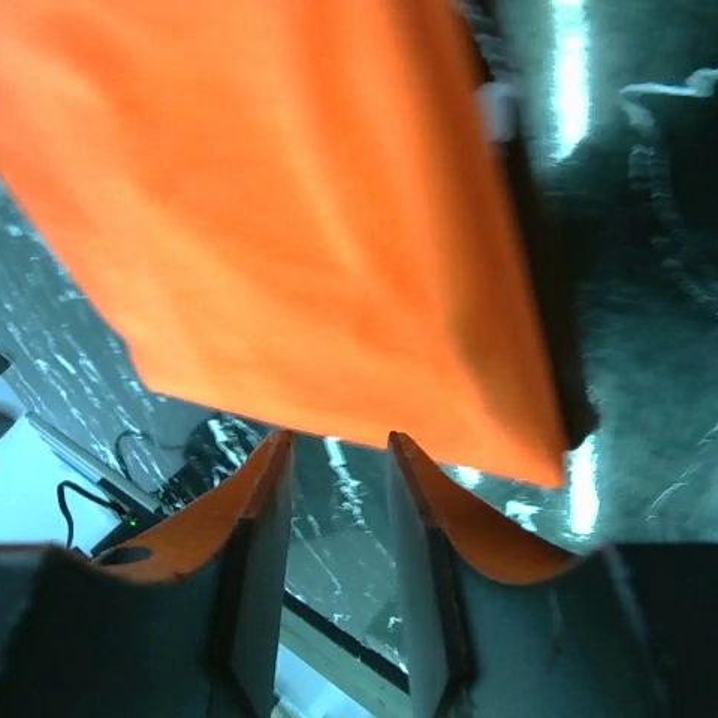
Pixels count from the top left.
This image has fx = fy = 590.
<question>Looking at this frame, should the TCP go left to align with the orange cloth at (x=296, y=225)? Reply YES or NO.</question>
<answer>YES.</answer>
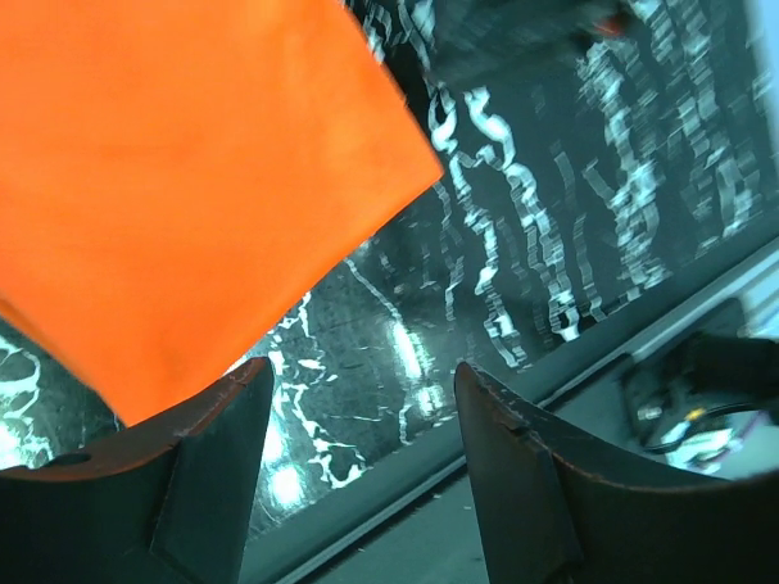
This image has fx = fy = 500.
<question>Looking at this frame, should the TCP go left to align with the shirt at (x=177, y=180)? Reply YES or NO.</question>
<answer>YES.</answer>
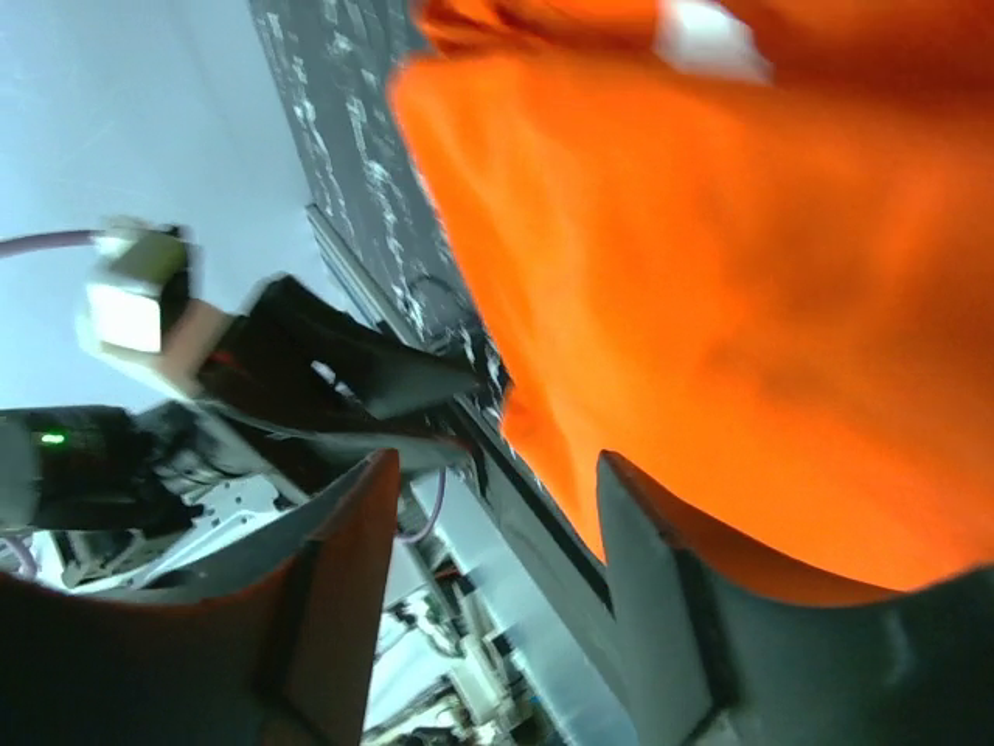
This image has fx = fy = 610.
<question>Looking at this frame, should the TCP go left to align with the small white label at (x=707, y=34)? Reply YES or NO.</question>
<answer>NO.</answer>
